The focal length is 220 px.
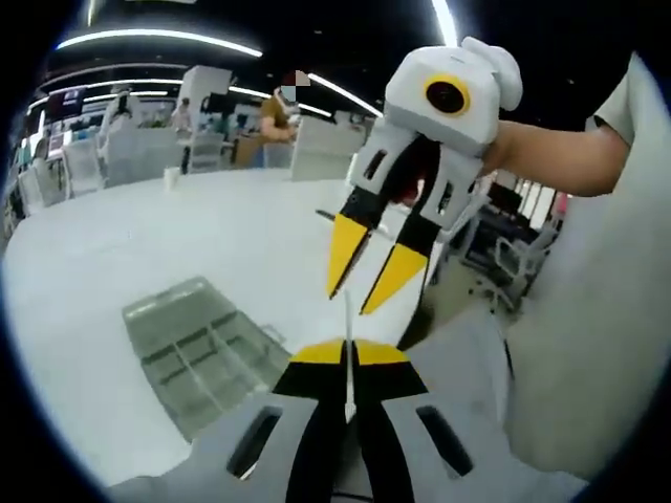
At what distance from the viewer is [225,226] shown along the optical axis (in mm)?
543

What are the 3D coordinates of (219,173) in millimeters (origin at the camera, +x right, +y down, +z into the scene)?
(-684, -390, 1041)

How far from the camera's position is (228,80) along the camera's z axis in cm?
325.3

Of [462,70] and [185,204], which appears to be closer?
[462,70]

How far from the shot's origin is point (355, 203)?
137 mm

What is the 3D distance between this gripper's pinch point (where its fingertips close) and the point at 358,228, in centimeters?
6.1

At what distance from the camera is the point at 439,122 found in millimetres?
114

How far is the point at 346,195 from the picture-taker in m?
1.168

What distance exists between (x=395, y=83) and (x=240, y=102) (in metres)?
5.096

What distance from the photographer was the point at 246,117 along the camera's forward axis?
146.02 inches

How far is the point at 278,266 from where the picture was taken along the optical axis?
1.501 ft

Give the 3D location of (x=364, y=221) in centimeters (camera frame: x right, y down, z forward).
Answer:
(1.2, -1.4, 13.6)

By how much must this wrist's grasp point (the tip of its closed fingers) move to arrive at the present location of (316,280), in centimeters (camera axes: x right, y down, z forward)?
(-5.5, 2.2, 32.4)

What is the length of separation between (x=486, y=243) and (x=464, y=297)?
1.033m

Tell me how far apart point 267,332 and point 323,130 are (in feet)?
3.919

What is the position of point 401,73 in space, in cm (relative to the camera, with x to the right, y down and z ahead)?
(3.3, -9.9, 9.8)

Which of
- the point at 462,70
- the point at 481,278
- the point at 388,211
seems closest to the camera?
the point at 462,70

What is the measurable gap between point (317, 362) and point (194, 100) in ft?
16.351

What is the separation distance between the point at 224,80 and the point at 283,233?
192.75 inches

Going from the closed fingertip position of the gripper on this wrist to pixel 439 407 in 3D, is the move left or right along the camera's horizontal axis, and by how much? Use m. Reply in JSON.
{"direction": "right", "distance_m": 0.031}

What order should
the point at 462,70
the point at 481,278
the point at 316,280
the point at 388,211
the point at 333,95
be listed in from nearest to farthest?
the point at 462,70
the point at 316,280
the point at 388,211
the point at 481,278
the point at 333,95

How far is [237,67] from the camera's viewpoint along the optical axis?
3.168 metres

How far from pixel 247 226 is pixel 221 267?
0.682 feet

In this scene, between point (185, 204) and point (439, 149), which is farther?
point (185, 204)

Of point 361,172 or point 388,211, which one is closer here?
point 361,172

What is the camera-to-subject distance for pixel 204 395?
0.177 metres

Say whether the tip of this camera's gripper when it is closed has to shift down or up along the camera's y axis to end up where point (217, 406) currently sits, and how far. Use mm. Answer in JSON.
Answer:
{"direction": "down", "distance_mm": 130}
